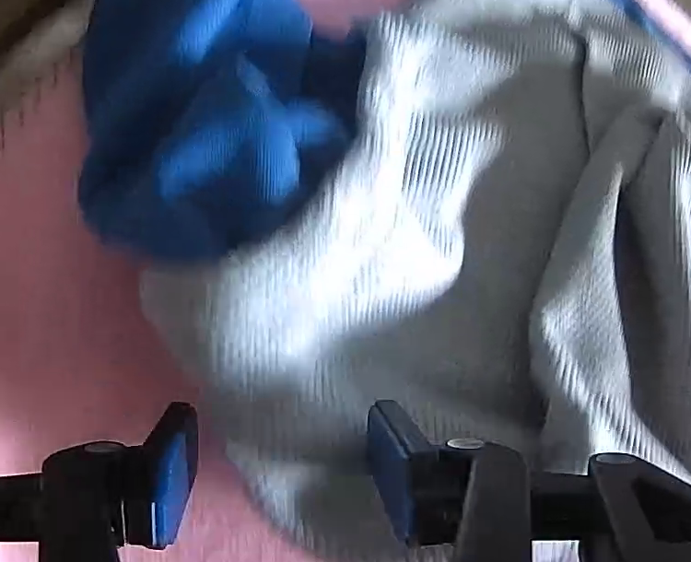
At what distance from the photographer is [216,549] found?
0.152 m

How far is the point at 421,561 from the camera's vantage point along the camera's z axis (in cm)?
16.5

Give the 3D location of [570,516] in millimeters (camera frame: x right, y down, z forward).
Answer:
(32, 34, 89)

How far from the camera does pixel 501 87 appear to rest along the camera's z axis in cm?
27.1

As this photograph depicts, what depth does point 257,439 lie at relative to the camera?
0.162 metres

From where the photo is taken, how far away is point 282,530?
0.160 metres

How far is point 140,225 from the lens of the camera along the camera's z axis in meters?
0.158

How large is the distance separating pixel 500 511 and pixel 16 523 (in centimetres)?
6.5

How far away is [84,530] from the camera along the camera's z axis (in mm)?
75

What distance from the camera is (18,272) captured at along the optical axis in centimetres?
15.5

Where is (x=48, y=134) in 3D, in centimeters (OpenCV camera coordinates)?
(-8.3, -4.1, 17.4)

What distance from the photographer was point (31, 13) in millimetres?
169

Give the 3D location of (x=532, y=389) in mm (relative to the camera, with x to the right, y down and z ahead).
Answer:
(59, 34, 206)
